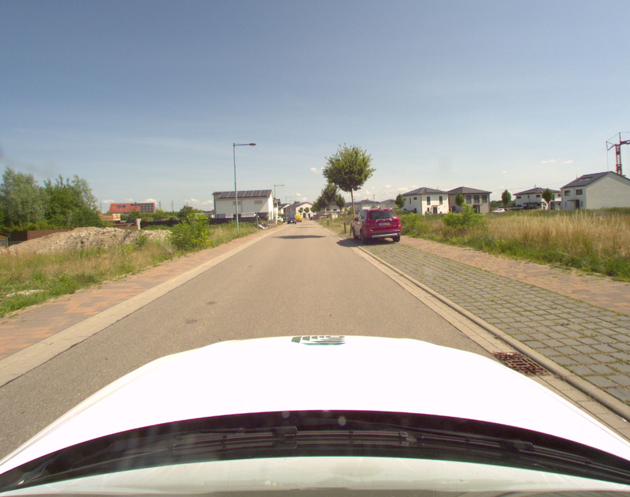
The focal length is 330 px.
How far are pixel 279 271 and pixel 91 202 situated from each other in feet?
195

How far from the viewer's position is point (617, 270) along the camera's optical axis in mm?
6451

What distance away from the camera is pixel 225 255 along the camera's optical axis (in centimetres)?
1281

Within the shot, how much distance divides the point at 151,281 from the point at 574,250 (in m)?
10.1

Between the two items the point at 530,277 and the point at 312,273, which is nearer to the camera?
the point at 530,277

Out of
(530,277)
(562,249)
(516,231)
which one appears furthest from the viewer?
(516,231)

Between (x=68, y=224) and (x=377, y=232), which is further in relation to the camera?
(x=68, y=224)

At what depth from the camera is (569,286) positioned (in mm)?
5943

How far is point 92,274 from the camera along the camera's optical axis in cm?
809

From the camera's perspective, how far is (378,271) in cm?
857

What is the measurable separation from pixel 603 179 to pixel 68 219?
109 m

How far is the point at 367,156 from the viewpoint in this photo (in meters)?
21.0

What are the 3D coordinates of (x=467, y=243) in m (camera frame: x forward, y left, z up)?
(12.64, -5.86, 0.24)

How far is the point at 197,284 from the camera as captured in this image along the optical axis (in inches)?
290

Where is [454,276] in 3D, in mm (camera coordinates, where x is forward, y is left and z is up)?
(7422, -3127, -589)

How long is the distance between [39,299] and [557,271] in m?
10.4

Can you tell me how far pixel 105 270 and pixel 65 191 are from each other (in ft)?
160

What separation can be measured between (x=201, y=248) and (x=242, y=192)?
5840 cm

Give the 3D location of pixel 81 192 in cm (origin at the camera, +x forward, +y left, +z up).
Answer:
(5268, 3821, 914)

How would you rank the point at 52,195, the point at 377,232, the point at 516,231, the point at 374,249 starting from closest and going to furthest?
the point at 516,231, the point at 374,249, the point at 377,232, the point at 52,195

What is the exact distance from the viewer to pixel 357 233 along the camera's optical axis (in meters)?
16.8

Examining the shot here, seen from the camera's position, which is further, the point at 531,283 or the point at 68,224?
the point at 68,224

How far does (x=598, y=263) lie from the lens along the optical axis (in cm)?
702
